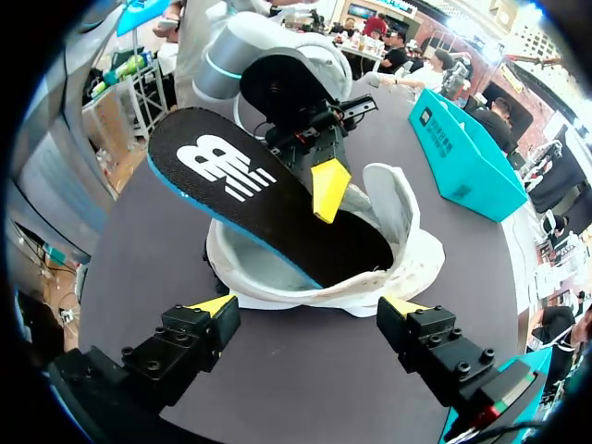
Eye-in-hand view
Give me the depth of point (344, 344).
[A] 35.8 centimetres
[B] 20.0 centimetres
B
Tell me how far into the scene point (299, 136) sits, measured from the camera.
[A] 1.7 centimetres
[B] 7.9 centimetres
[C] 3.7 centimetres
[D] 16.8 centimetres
D
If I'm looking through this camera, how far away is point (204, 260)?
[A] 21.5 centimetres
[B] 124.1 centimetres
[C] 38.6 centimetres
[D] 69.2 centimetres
A
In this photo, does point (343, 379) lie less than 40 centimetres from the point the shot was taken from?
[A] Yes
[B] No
A
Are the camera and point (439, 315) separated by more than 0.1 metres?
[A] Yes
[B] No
B
